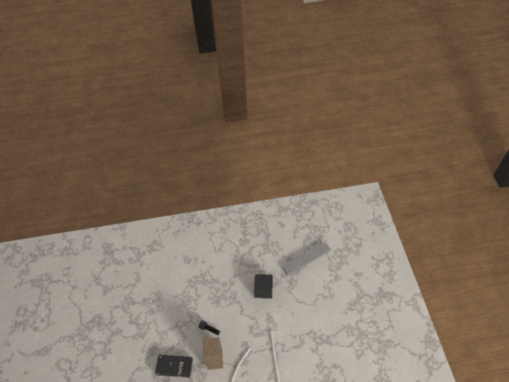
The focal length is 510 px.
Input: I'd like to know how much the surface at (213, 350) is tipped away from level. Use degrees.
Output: Around 0 degrees.
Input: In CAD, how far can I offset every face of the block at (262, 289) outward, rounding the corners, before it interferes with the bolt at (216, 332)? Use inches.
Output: Around 4 inches.
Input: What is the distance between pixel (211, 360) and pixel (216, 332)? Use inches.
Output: Around 3 inches.
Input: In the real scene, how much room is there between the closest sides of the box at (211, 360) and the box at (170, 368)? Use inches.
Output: Around 1 inch.
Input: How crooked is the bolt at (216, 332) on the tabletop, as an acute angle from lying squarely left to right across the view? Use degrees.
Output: Around 27 degrees.
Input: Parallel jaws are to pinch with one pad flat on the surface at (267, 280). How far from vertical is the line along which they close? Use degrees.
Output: Around 0 degrees.
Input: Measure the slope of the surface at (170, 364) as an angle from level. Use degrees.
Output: Around 0 degrees.
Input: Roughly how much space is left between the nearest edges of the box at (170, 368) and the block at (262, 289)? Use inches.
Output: Around 7 inches.
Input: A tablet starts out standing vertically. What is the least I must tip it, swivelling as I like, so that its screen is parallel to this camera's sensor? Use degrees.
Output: Around 55 degrees.
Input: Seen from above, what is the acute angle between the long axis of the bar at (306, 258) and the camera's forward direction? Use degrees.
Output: Around 61 degrees.
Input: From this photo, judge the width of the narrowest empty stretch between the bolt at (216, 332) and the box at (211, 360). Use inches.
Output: Around 1 inch.
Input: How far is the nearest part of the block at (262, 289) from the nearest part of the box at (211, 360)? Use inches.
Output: Around 5 inches.
